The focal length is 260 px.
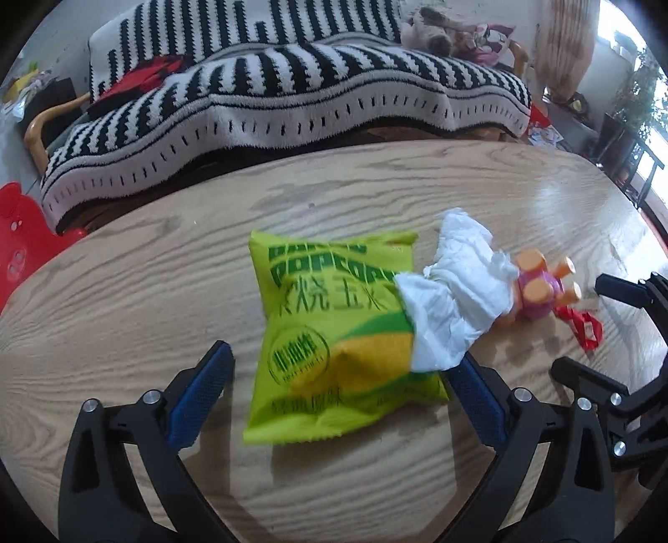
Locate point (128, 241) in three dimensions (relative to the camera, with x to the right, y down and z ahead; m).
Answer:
(-0.174, -0.025, 0.163)

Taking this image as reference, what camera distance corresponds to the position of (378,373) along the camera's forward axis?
0.258 ft

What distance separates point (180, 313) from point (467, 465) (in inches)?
6.78

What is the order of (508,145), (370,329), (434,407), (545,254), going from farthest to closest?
(508,145) → (545,254) → (434,407) → (370,329)

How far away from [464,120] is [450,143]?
1.767 feet

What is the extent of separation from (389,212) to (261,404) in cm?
14.3

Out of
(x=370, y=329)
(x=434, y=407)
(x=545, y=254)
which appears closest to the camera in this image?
(x=370, y=329)

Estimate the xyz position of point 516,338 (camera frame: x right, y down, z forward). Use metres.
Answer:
(0.104, 0.039, 0.117)

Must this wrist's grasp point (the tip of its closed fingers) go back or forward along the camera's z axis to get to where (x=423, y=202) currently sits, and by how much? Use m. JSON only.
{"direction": "forward", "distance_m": 0.047}

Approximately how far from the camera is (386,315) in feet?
0.277

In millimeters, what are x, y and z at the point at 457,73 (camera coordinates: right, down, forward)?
(341, -548, 493)

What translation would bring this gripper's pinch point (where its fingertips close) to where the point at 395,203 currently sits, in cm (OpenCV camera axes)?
(4.3, -8.4, 4.6)

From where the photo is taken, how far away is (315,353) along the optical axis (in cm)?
7.6

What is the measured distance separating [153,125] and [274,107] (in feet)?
0.905

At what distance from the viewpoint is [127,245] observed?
16.1 centimetres

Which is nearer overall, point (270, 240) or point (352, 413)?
point (352, 413)

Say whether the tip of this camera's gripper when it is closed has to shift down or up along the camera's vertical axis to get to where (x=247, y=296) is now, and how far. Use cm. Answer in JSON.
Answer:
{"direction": "up", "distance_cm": 2.1}

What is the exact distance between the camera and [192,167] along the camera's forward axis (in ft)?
1.601

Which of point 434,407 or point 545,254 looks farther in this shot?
point 545,254

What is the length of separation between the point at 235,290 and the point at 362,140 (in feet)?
1.877

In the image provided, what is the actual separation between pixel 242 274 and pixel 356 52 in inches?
25.34

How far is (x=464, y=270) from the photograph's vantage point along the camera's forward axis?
0.093 m

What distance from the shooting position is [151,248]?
15.7cm

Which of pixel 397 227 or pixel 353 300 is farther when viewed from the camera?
pixel 397 227

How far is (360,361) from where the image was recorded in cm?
7.7

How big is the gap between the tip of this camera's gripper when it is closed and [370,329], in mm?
54

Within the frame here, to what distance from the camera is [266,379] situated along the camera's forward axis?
0.252 ft
